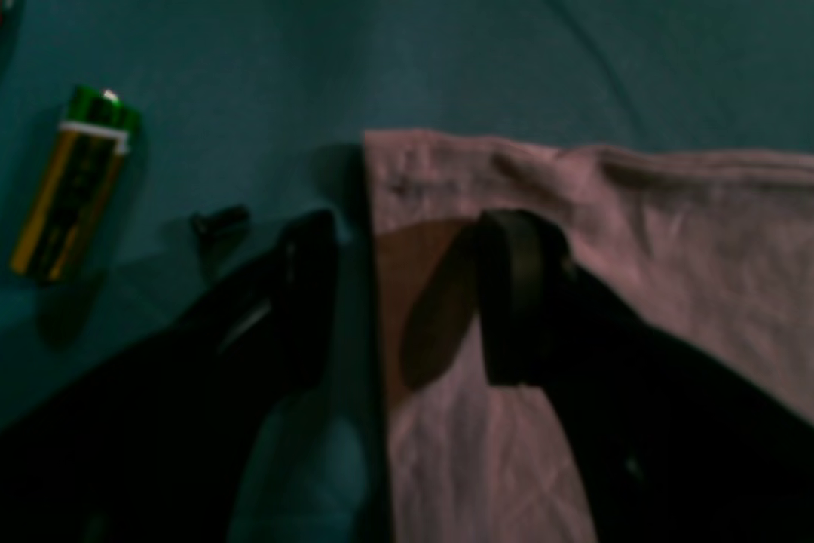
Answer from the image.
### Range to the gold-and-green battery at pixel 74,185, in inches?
Looks like 4.1 inches.

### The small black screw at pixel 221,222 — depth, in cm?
Approximately 11.0 centimeters.

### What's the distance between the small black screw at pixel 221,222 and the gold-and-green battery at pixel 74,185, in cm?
I'd say 3.7 centimeters.

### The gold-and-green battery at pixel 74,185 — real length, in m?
Somewhere around 0.053 meters.

